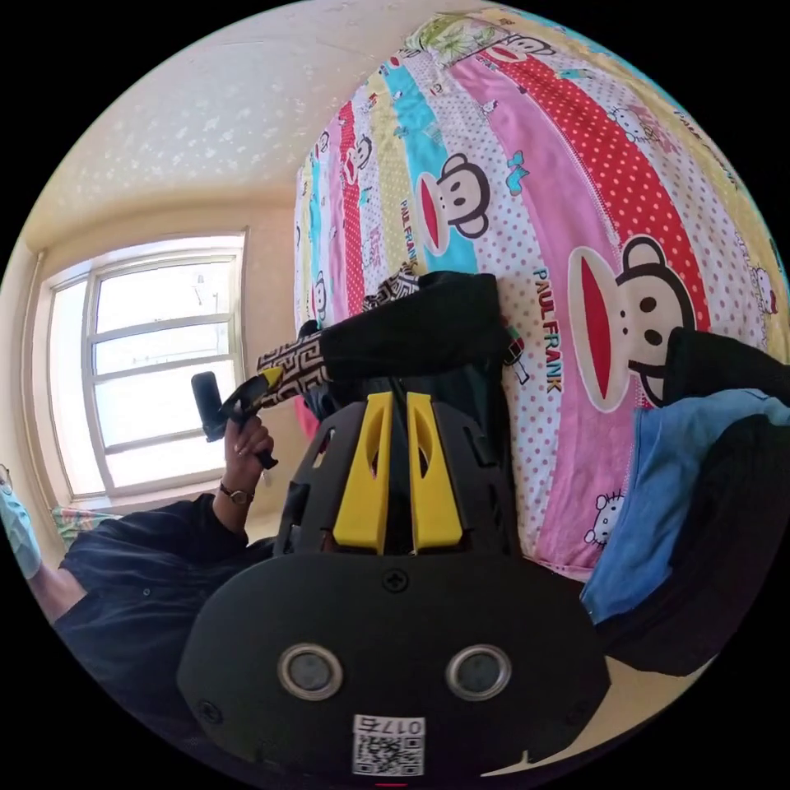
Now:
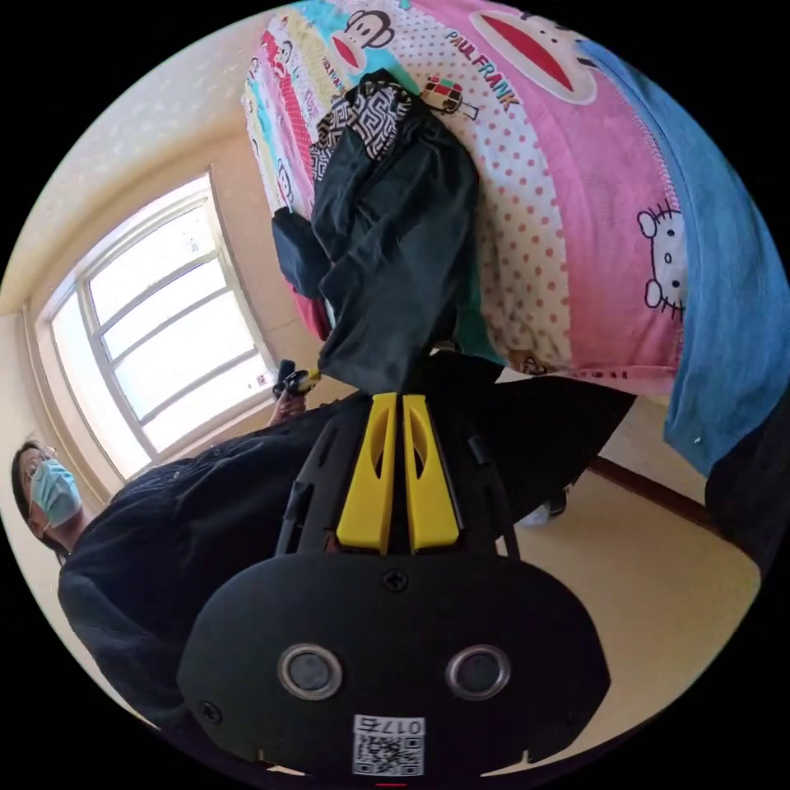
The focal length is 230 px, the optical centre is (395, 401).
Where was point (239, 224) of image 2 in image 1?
[257, 300]
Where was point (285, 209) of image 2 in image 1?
[313, 323]
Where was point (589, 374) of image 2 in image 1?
[543, 563]
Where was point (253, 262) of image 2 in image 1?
[260, 342]
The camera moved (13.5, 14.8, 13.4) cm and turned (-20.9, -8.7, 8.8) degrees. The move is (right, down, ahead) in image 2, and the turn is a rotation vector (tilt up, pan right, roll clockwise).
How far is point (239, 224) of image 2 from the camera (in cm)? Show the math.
In image 1: (257, 300)
Lens distortion: too large to triangulate
Depth ≈ 104.3 cm
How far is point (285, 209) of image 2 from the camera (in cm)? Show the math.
In image 1: (313, 323)
Lens distortion: too large to triangulate
Depth ≈ 62.4 cm
